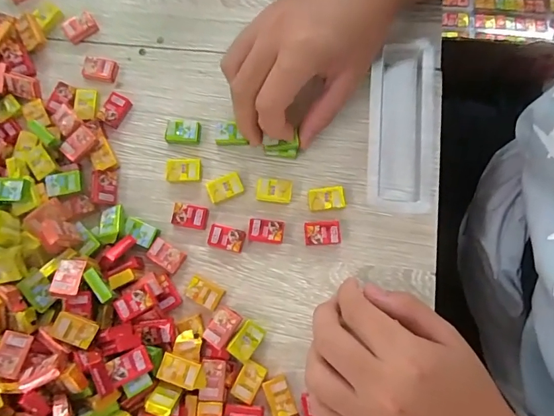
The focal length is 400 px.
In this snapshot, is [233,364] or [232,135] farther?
[232,135]

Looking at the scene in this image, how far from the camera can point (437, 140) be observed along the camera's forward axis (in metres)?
0.308

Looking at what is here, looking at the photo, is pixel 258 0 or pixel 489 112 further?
pixel 489 112

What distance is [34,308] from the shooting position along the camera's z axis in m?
0.259

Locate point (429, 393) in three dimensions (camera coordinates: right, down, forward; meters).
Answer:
(0.084, 0.102, 0.219)

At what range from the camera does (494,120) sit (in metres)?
0.492

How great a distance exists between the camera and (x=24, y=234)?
28.1 centimetres

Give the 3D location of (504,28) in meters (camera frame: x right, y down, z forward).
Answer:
(0.394, -0.311, 0.687)

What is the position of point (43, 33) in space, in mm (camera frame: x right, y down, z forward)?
(-199, -148, 337)

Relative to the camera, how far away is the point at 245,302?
29.4cm

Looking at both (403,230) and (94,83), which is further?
(94,83)

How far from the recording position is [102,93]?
0.329 meters

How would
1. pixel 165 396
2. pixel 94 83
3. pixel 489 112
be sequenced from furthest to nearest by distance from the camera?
pixel 489 112 > pixel 94 83 > pixel 165 396

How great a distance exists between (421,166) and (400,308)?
0.115 meters

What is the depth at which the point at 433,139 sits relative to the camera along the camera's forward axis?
1.015ft

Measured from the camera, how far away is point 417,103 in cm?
31.6

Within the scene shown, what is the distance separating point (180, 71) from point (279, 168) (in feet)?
0.390

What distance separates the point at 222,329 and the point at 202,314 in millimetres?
25

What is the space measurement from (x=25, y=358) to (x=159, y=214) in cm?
12.6

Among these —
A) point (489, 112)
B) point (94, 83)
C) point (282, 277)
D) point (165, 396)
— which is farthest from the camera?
point (489, 112)

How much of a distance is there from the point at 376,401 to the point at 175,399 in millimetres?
127

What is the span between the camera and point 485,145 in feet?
1.655
